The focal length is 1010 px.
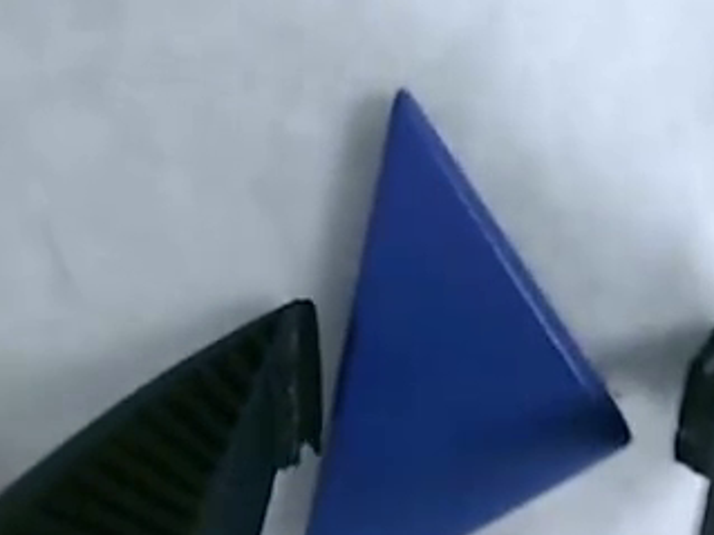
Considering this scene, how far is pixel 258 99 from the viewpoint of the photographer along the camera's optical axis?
0.129 metres

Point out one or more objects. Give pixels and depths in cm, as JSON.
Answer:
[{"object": "blue triangle", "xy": [444, 330], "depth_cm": 12.3}]

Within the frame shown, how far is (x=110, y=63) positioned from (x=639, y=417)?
83 mm

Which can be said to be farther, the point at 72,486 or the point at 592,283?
the point at 592,283

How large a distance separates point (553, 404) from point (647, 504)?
2.2cm

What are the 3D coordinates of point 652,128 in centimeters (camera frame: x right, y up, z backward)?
(3.7, 1.7, -12.4)

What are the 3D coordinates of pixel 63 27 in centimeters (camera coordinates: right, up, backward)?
(-3.8, 3.1, -13.0)

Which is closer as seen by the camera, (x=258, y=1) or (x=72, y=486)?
(x=72, y=486)

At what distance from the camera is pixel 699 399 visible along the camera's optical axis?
0.368ft

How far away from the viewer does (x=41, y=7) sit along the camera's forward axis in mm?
130

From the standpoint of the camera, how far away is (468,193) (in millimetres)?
123

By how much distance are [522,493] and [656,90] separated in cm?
5.3

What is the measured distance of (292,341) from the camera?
0.400 ft

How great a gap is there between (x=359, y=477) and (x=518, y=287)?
3.1 cm

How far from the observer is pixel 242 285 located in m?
0.136

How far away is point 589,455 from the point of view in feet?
0.419

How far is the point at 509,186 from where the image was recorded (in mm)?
128
